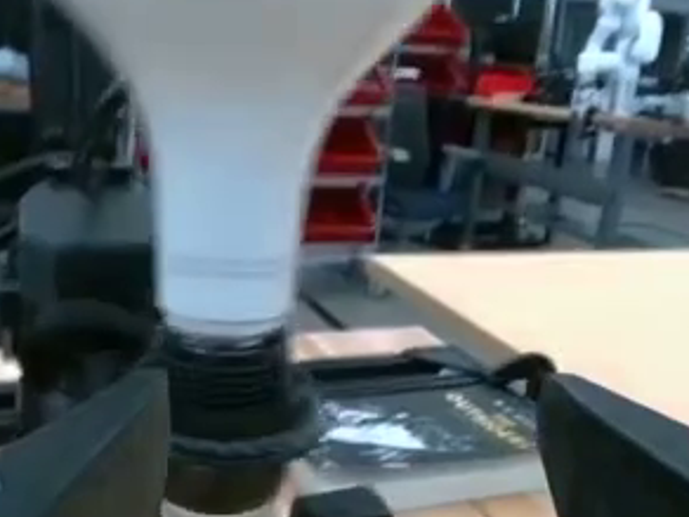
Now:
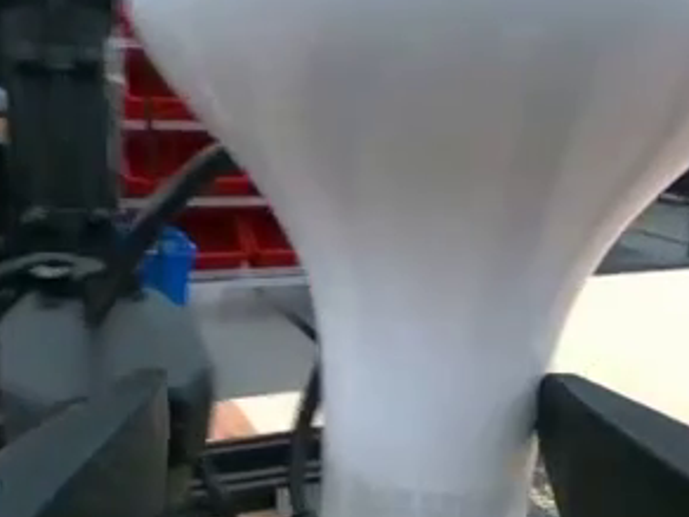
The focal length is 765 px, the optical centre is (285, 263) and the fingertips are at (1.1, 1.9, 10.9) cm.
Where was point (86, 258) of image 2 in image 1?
[90, 156]
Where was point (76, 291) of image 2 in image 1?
[79, 178]
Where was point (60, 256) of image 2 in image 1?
[70, 153]
